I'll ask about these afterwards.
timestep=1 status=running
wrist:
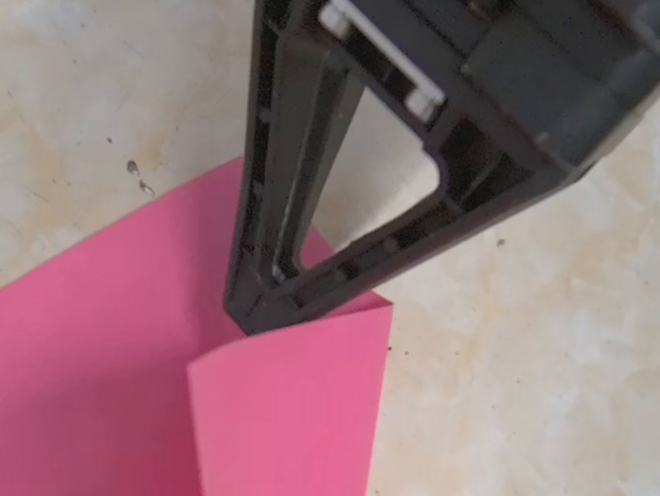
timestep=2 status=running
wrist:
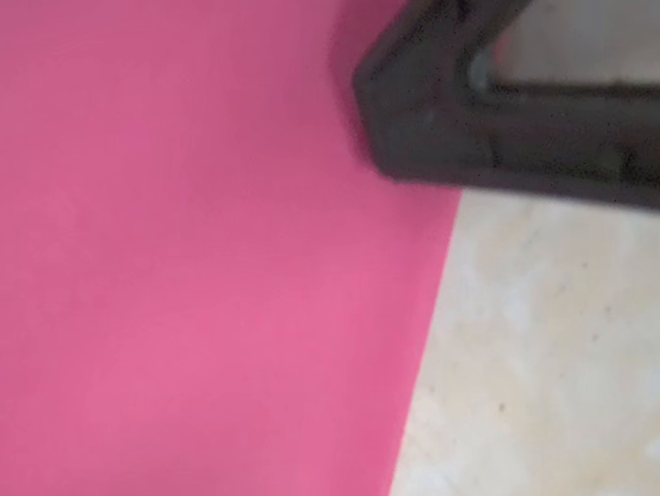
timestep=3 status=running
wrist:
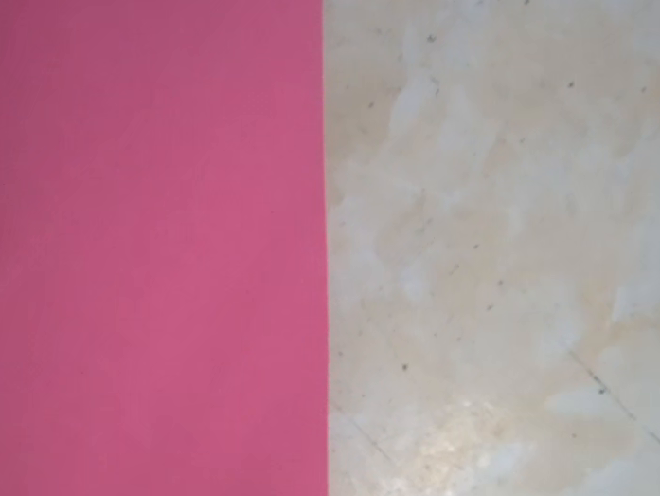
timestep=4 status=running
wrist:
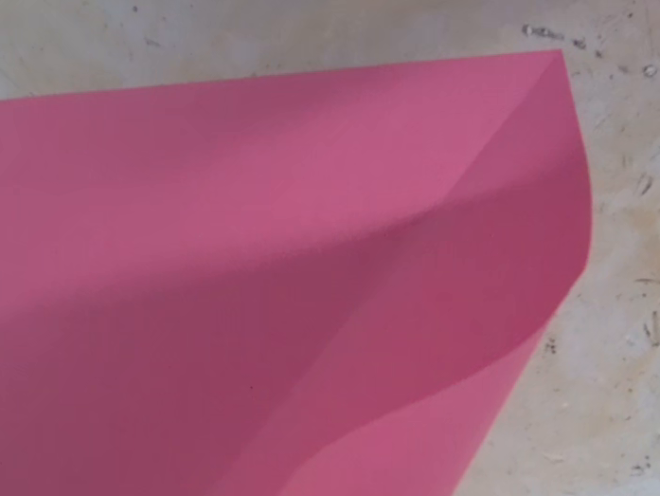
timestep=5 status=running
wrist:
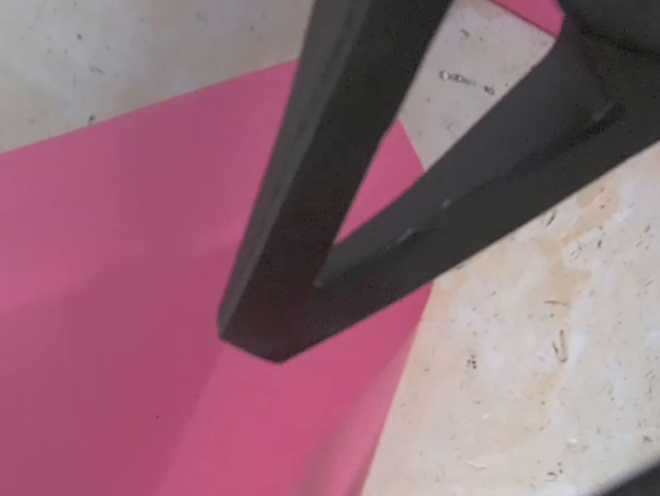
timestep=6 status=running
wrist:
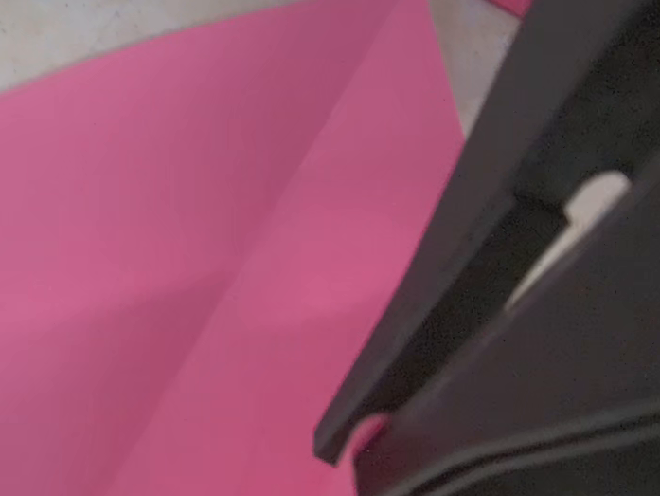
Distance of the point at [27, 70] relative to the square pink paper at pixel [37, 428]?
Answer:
About 3.5 in.
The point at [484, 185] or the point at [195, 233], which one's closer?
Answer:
Should be the point at [484, 185].
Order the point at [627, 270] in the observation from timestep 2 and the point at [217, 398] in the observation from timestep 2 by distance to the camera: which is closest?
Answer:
the point at [217, 398] in the observation from timestep 2
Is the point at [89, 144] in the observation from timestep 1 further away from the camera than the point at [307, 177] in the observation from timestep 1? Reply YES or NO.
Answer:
YES.
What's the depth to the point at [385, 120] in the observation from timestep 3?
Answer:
5.2 in from the camera.
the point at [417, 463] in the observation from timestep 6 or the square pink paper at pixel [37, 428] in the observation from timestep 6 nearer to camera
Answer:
Pretty sure it's the point at [417, 463] in the observation from timestep 6.
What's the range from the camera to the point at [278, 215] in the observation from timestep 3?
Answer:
Looks like 4.8 in.
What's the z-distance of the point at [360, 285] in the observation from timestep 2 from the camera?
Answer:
Close to 3.8 in.
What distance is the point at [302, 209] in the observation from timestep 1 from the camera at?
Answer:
Roughly 5.7 in.
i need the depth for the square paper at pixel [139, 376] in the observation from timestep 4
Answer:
Estimated at 5.9 in.
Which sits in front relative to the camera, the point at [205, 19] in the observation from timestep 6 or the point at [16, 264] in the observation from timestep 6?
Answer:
The point at [16, 264] in the observation from timestep 6 sits closer.
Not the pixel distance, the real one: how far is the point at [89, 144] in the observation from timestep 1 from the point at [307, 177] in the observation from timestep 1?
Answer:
Somewhere around 2.9 in.
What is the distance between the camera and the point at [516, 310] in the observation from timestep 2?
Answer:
Somewhere near 4.3 in.
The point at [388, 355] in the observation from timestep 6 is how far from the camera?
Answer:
Depth: 3.5 in.
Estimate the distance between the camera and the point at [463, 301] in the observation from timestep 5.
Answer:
I'd estimate 7.1 in.
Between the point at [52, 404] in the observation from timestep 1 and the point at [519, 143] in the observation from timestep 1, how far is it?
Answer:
About 4.5 in, straight-line.
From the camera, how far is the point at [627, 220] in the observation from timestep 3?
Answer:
It's roughly 5.7 in from the lens.
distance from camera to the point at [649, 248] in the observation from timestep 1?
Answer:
Close to 9.5 in.
